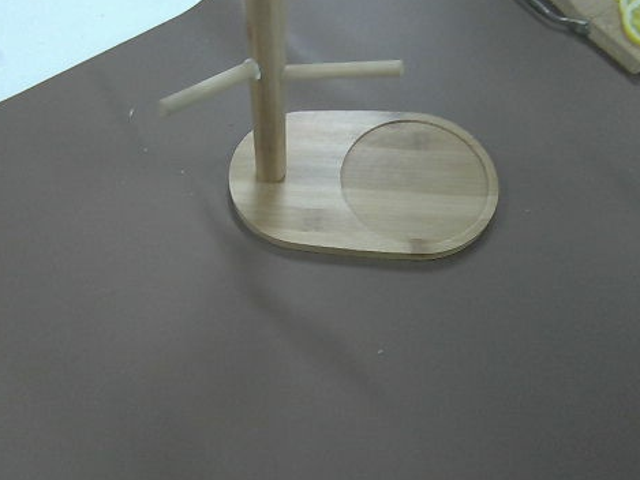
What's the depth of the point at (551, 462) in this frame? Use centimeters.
42.3 centimeters

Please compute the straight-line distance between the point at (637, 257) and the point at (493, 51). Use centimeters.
23.2 centimeters

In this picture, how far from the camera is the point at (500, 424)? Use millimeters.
434 millimeters

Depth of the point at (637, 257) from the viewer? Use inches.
19.7 inches

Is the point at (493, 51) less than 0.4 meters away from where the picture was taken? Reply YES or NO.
NO

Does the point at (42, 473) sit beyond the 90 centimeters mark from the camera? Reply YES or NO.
NO

